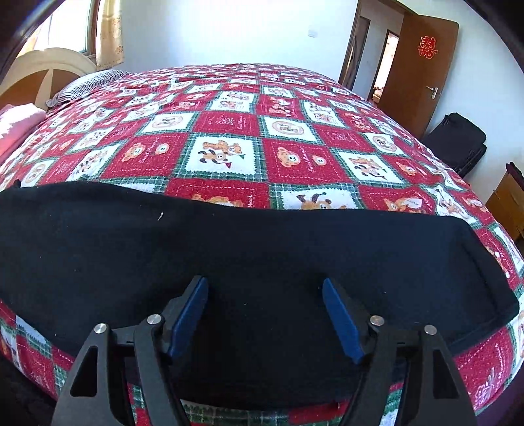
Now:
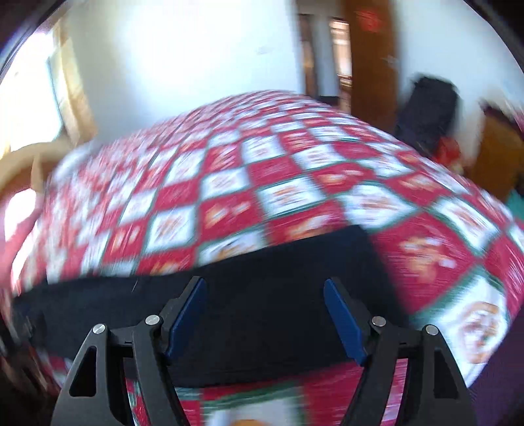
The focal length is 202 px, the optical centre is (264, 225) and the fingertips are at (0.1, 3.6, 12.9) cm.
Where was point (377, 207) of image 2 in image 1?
[452, 210]
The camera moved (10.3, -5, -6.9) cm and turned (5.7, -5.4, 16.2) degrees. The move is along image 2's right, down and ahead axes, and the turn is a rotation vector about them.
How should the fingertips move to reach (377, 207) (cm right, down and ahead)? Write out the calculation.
Match in image 1: (452, 210)
Lens distortion: too large to triangulate
Estimated depth ≈ 22.2 cm
Right of the camera ≈ 14.1 cm
Down from the camera ≈ -2.2 cm
Offset = (right, down, depth) − fingertips = (14.1, -2.2, 22.2) − (0.1, 3.6, 12.9) = (14.0, -5.8, 9.3) cm
Between the fingers? no
